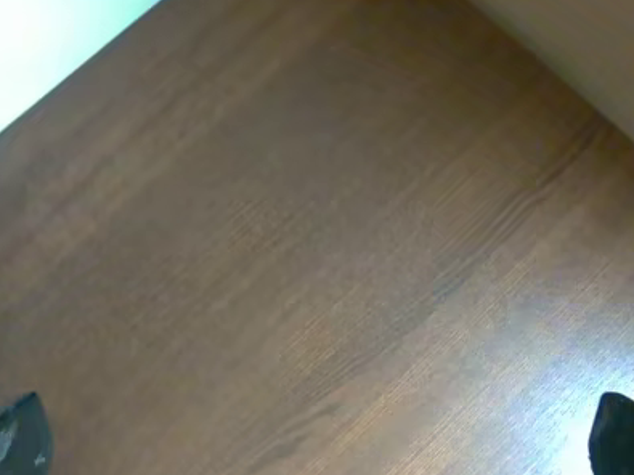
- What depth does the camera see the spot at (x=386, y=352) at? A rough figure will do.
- 46 centimeters
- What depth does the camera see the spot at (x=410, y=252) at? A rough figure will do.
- 48 centimeters
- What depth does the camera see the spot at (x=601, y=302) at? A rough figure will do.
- 46 centimeters
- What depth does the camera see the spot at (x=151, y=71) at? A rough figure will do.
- 53 centimeters
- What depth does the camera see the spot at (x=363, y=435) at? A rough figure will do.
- 45 centimeters
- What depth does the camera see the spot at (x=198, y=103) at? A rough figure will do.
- 52 centimeters
